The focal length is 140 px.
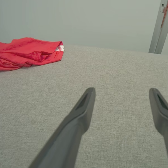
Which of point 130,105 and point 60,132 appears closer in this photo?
point 60,132

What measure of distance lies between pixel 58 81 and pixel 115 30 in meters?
0.54

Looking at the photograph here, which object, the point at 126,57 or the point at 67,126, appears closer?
the point at 67,126

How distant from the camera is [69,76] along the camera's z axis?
12.42 inches

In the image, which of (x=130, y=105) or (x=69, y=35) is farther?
(x=69, y=35)

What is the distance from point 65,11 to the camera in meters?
0.72

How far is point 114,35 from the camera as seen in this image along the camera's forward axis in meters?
0.72

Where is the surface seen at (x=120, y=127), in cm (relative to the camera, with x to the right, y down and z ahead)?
(5.6, 6.7, 20.3)

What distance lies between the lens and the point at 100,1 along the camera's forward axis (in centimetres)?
65.2

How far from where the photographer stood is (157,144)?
0.18 metres

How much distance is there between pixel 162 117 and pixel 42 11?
0.83 metres

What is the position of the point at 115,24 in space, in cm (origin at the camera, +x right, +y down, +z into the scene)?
(16.0, -31.3, 69.1)

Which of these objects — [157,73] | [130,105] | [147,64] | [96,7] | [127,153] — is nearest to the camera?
[127,153]

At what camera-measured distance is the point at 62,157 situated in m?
0.06

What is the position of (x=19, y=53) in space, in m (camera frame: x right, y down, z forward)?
(-0.152, -0.074, 0.370)

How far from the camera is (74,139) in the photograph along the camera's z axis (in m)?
0.07

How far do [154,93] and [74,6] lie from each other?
2.391 ft

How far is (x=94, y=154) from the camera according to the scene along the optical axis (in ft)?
0.59

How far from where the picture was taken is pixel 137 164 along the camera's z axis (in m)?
0.16

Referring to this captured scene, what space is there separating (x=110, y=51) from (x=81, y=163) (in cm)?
34.5

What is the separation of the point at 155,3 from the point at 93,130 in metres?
0.68

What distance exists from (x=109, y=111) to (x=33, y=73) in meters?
0.20

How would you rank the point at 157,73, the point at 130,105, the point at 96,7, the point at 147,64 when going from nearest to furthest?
the point at 130,105 → the point at 157,73 → the point at 147,64 → the point at 96,7
